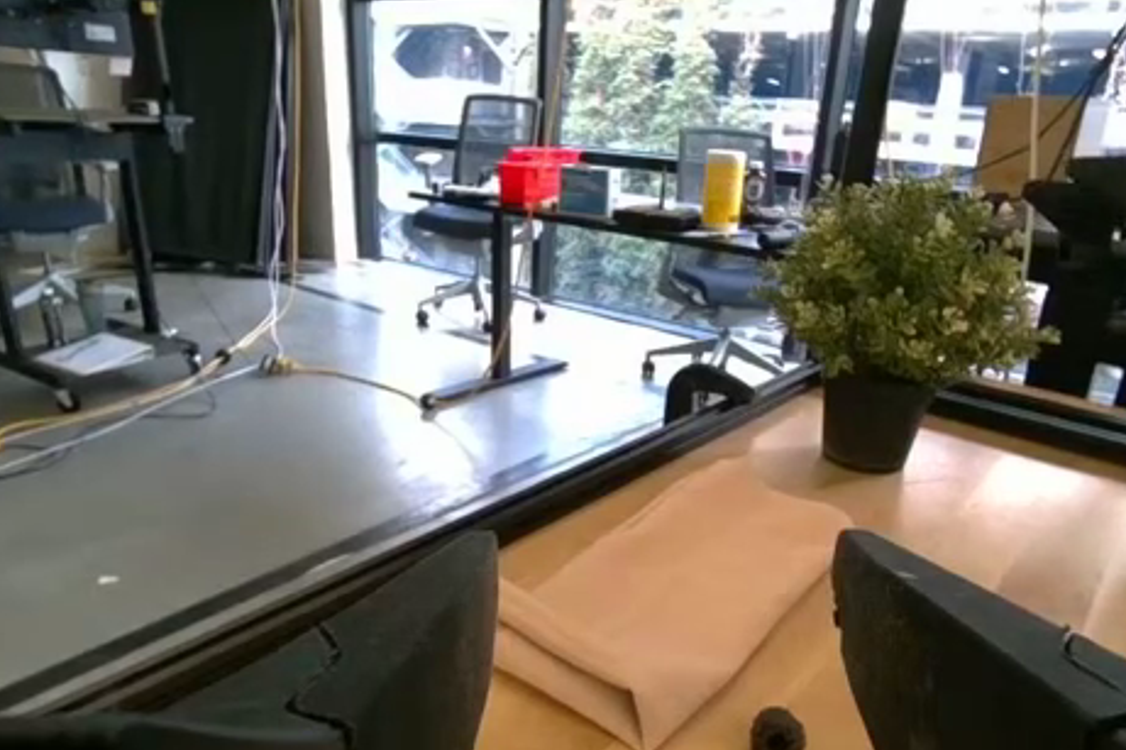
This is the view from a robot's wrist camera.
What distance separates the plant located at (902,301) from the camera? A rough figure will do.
Approximately 53 centimeters.
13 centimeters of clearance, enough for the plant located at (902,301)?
Nope.
